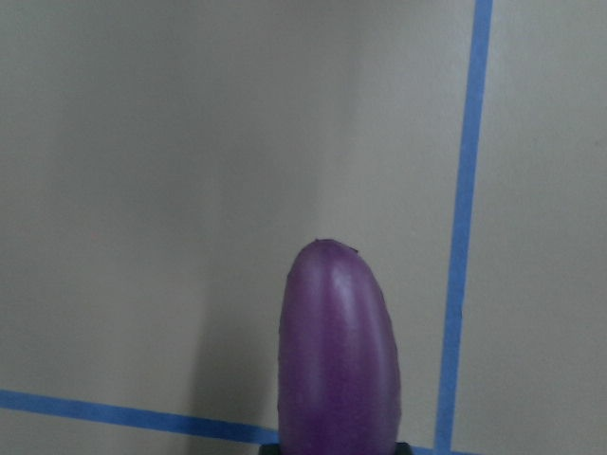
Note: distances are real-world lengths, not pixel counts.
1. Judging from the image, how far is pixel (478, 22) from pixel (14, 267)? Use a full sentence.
The actual distance between pixel (478, 22) and pixel (14, 267) is close to 29.2 cm.
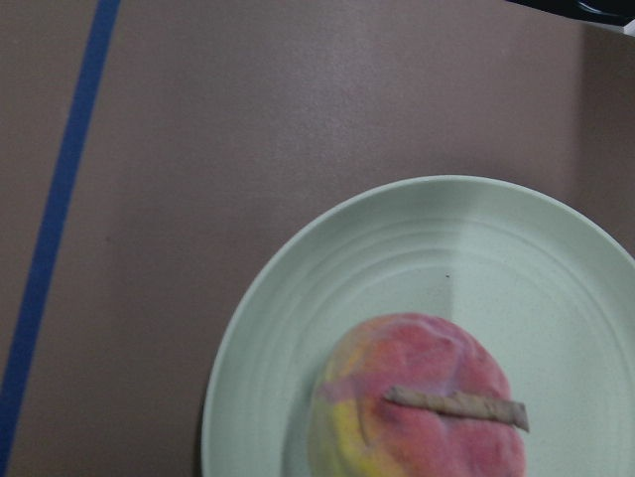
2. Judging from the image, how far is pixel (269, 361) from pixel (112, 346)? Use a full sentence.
The actual distance between pixel (269, 361) and pixel (112, 346) is close to 7.2 cm.
